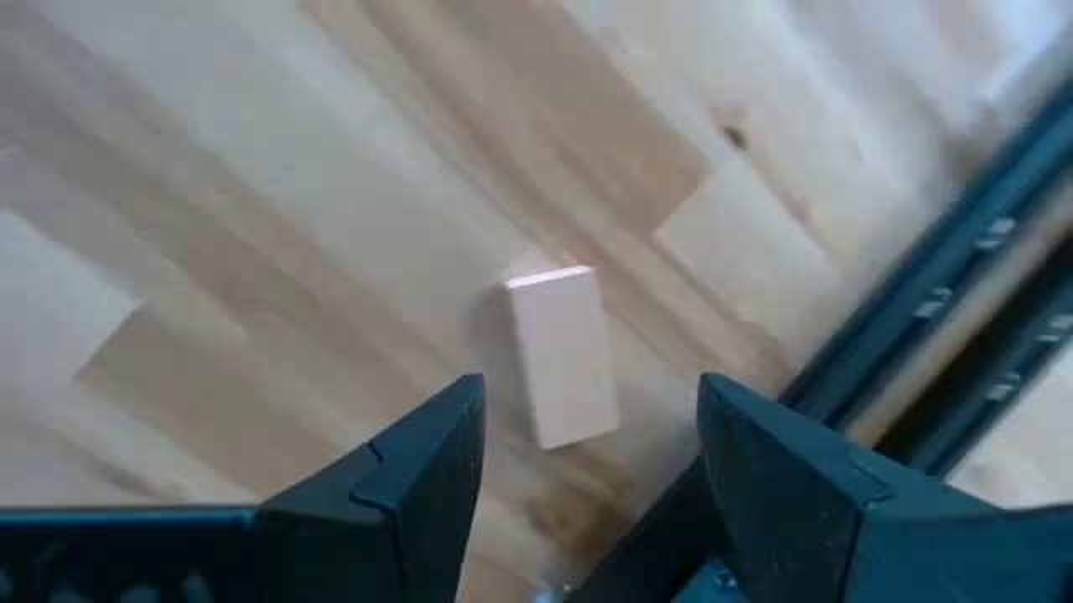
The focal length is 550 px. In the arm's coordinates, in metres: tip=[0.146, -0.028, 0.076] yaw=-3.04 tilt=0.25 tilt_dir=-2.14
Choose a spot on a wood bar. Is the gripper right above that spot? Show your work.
Wood bar: at (567, 360)
Going straight down, the gripper lands at: (541, 318)
Offset right in the picture ≈ 0.009 m
Offset up in the picture ≈ -0.016 m
Picture right, in the arm's axes = (cos(yaw), sin(yaw)) = (cos(-3.04), sin(-3.04)) = (-0.995, -0.101)
Picture up, in the arm's axes = (-sin(yaw), cos(yaw)) = (0.101, -0.995)
Move = offset right × picture right + offset up × picture up = 0.009 × (-0.995, -0.101) + (-0.016) × (0.101, -0.995) = (-0.011, 0.015) m
New position = tip + move = (0.146, -0.028) + (-0.011, 0.015) = (0.135, -0.013) m
Length of the move = √((-0.011)² + 0.015²) = 0.019 m
Lined up (within 0.02 m)? 0.019 < 0.02, so yes
